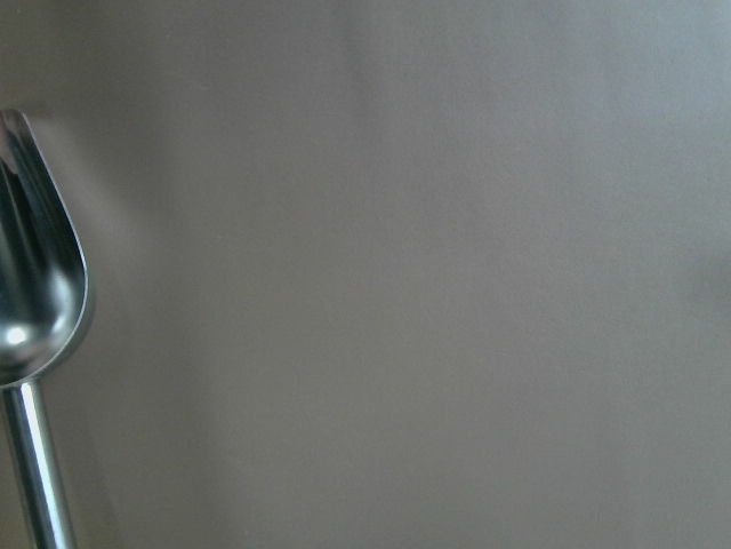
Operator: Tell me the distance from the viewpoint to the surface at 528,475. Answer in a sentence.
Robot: Looking through the camera, the surface at 528,475 is about 33.0 cm away.
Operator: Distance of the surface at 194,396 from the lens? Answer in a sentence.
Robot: The range from the camera to the surface at 194,396 is 30.8 cm.
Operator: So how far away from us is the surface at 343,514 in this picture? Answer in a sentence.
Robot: Measured from the camera, the surface at 343,514 is 32.1 cm away.
